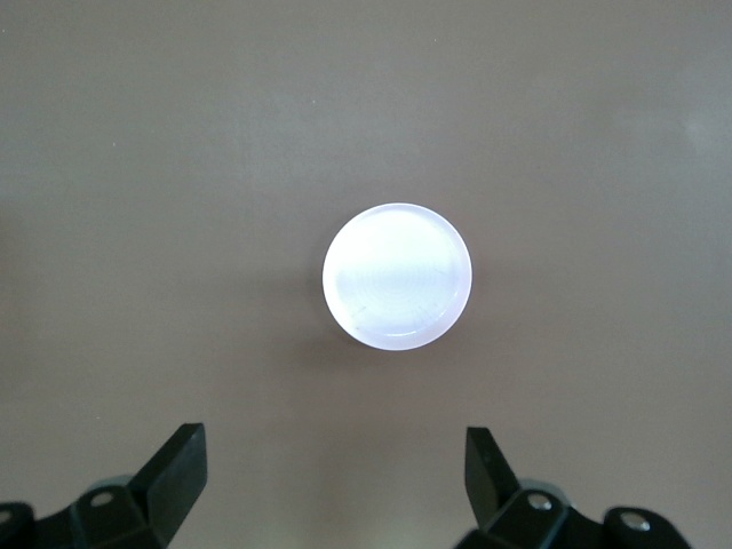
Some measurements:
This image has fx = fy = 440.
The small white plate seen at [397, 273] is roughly 18.6 cm across.
